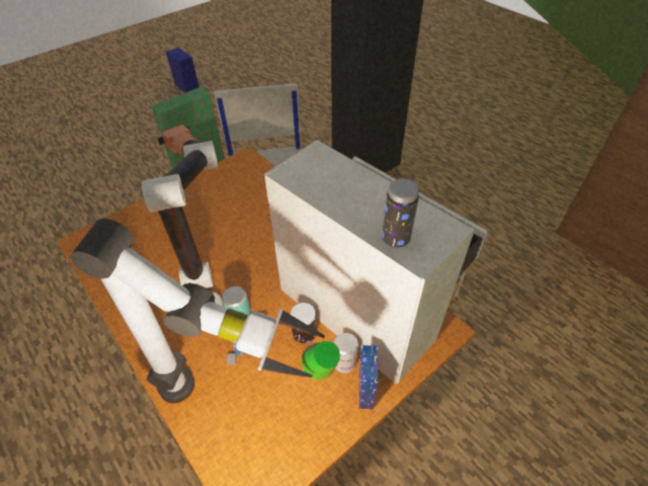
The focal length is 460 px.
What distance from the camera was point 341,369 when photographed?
1295 mm

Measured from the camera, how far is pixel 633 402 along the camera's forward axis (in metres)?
2.081

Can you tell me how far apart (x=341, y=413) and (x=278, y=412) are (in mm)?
171

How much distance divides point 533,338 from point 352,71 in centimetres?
167.7

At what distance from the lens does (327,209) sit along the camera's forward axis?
1.059m

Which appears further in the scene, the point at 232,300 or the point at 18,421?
the point at 18,421

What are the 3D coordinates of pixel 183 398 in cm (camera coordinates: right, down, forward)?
(-38.7, 42.8, 125.7)

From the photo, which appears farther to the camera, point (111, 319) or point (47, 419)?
point (47, 419)

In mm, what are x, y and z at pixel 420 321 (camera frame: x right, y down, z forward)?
(232, 188, 1092)

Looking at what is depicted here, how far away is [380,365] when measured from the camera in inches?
51.06

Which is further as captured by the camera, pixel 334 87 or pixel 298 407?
pixel 334 87

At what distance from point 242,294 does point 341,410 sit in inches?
17.34

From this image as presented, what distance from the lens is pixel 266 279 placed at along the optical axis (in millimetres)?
1540

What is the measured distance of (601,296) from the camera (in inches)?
96.99

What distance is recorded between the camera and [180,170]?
1130mm

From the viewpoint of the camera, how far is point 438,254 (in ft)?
3.164

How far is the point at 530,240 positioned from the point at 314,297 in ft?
6.160

